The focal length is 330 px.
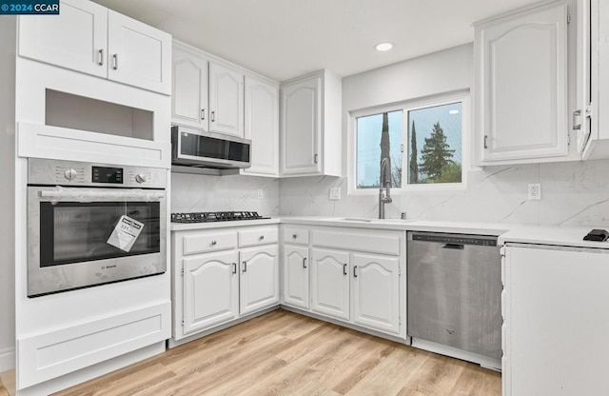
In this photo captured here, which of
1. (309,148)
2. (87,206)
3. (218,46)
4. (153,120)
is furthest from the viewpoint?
(309,148)

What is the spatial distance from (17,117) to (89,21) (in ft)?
2.30

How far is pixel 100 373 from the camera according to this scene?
6.64 ft

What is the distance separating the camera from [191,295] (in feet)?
8.11

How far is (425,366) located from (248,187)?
92.6 inches

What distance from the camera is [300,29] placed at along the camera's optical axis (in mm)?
2488

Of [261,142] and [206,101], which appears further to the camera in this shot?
[261,142]

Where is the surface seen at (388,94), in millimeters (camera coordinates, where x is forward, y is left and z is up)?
(3148, -797, 977)

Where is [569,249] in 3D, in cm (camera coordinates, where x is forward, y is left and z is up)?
(149, -119, -23)

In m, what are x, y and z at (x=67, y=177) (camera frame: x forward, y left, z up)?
(1.87, 1.33, 0.12)

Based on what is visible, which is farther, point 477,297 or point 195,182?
point 195,182

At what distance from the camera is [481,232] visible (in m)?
2.11

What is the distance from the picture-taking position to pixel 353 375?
2.06 metres

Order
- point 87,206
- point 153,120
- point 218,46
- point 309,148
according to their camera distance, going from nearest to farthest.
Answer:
point 87,206
point 153,120
point 218,46
point 309,148

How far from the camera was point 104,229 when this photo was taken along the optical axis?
2029 mm

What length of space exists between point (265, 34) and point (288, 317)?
242cm

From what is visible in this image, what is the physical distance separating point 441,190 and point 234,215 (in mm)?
1869

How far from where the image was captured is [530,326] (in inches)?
62.6

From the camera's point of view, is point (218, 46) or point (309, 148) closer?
point (218, 46)

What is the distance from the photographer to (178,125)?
2703 mm

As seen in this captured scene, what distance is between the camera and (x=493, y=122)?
231 cm

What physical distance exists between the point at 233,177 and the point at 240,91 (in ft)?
2.82

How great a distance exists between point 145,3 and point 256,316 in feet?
8.46
